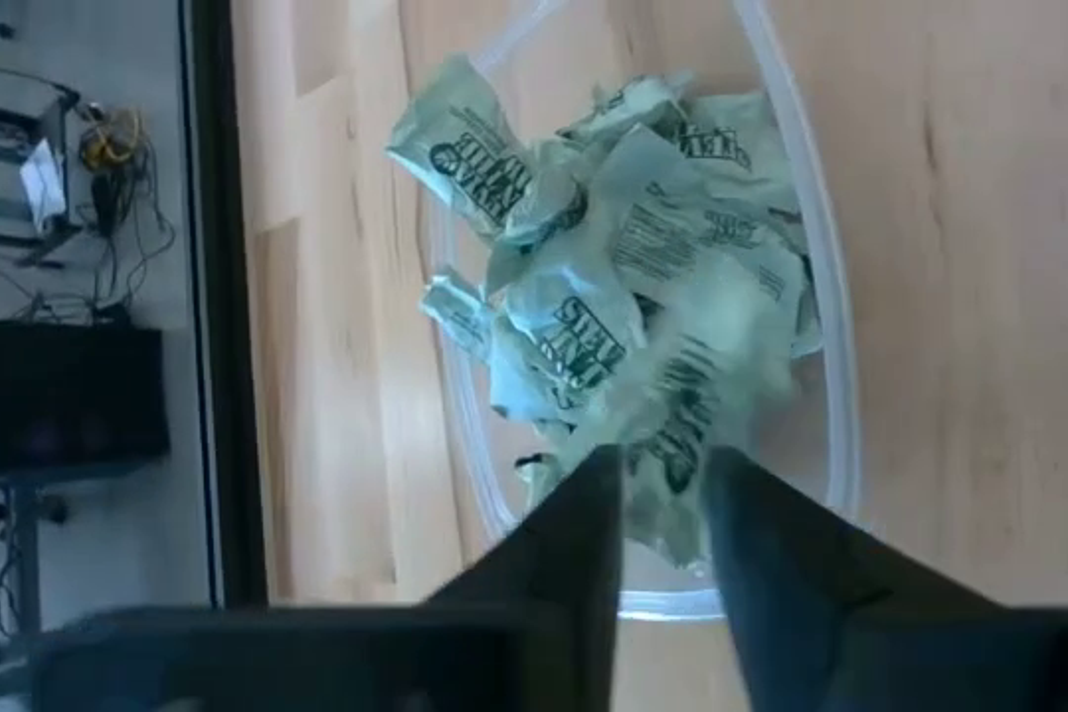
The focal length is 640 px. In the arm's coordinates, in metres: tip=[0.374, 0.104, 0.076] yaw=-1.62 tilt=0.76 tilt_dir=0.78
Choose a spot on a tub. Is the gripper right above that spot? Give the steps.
Tub: at (827, 376)
Going straight down, the gripper lands at: (796, 465)
Error right in the image: about 0.010 m
Error up in the image: about 0.022 m
Image right, in the arm's axes = (cos(yaw), sin(yaw)) = (cos(-1.62), sin(-1.62)) = (-0.049, -0.999)
Image up, in the arm's axes = (-sin(yaw), cos(yaw)) = (0.999, -0.049)
Move = error right * image right + error up * image up = 0.010 * (-0.049, -0.999) + 0.022 * (0.999, -0.049) = (0.021, -0.011) m
Goal = tip + move = (0.374, 0.104) + (0.021, -0.011) = (0.395, 0.093) m
Length of the move = sqrt(0.021^2 + (-0.011)^2) = 0.024 m
Lined up (within 0.02 m)? 0.024 >= 0.02, so no
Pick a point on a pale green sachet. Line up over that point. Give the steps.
Pale green sachet: at (675, 428)
Going straight down, the gripper lands at: (796, 465)
Error right in the image: about -0.009 m
Error up in the image: about 0.009 m
Image right, in the arm's axes = (cos(yaw), sin(yaw)) = (cos(-1.62), sin(-1.62)) = (-0.049, -0.999)
Image up, in the arm's axes = (-sin(yaw), cos(yaw)) = (0.999, -0.049)
Move = error right * image right + error up * image up = -0.009 * (-0.049, -0.999) + 0.009 * (0.999, -0.049) = (0.009, 0.009) m
Goal = tip + move = (0.374, 0.104) + (0.009, 0.009) = (0.383, 0.113) m
Length of the move = sqrt(0.009^2 + 0.009^2) = 0.013 m
Lined up before moving (within 0.02 m)? 0.013 < 0.02, so yes
